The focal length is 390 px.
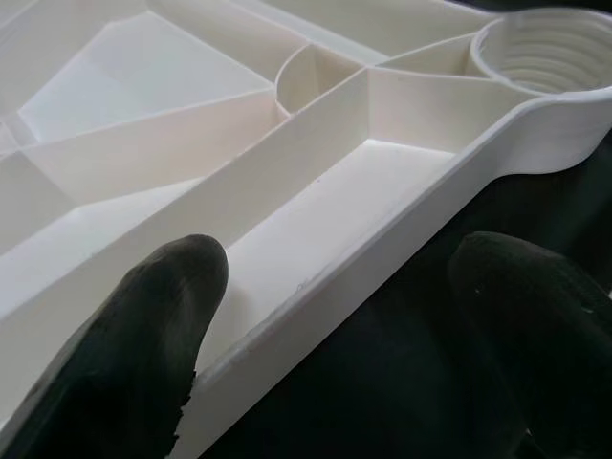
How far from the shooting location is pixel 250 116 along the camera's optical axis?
179 mm

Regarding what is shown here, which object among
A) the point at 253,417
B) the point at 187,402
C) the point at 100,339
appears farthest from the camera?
the point at 253,417

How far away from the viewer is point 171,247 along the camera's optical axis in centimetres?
8.6

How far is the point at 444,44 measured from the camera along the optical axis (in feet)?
0.559

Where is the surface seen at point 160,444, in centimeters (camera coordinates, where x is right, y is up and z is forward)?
(-2.6, -3.7, 6.5)

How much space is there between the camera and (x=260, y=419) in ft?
0.379

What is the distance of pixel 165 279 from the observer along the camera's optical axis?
0.235 feet

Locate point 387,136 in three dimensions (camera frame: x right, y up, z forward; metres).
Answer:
(0.036, 0.043, 0.179)

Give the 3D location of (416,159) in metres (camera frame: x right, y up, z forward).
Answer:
(0.046, 0.031, 0.167)

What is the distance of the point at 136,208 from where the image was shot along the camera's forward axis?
0.174 metres

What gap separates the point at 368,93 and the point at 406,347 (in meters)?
0.112

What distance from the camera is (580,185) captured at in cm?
15.8

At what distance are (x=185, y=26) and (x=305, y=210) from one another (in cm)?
18.7

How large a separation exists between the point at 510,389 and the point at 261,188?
4.30 inches

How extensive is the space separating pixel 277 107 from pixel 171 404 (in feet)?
0.467

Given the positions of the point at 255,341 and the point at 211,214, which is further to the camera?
the point at 211,214

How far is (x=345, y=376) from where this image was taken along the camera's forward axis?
4.81 inches

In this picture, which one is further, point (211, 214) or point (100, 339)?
point (211, 214)

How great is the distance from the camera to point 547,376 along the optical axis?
2.57 inches

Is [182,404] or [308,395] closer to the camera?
[182,404]

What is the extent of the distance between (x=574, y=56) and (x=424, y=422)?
15.7 cm

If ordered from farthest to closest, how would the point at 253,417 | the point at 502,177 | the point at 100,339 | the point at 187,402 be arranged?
the point at 502,177 → the point at 253,417 → the point at 187,402 → the point at 100,339
